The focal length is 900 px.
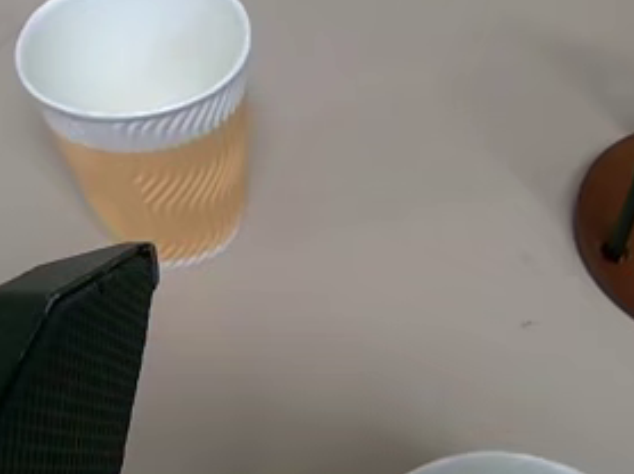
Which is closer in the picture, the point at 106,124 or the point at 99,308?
the point at 99,308

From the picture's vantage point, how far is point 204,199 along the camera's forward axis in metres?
0.311

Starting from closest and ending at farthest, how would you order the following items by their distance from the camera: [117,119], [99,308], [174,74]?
[99,308] < [117,119] < [174,74]

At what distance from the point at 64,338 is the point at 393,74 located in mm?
335

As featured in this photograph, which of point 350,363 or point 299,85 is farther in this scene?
point 299,85

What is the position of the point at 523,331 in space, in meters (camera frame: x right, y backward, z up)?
(0.072, -0.312, -0.033)

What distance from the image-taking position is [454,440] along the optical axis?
0.944 ft

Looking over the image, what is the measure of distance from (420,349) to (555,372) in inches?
1.80

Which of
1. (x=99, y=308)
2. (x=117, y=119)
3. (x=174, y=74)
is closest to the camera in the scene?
(x=99, y=308)

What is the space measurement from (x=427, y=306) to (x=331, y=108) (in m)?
0.109

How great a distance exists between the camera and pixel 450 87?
0.391 m

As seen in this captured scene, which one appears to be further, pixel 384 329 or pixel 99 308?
pixel 384 329

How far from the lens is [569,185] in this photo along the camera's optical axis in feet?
1.155

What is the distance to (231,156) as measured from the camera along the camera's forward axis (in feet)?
1.013

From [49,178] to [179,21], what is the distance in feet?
0.305

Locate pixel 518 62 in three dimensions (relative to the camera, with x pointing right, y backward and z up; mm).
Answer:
(91, -398, 79)

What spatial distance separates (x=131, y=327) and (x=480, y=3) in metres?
0.364

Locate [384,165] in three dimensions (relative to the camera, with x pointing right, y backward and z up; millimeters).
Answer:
(27, -364, 29)

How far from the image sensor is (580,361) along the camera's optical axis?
0.303 metres

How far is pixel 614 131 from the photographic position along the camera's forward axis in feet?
1.211

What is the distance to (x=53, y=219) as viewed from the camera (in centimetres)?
35.2

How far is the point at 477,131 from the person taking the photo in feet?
1.226

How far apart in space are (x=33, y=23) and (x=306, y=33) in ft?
0.496
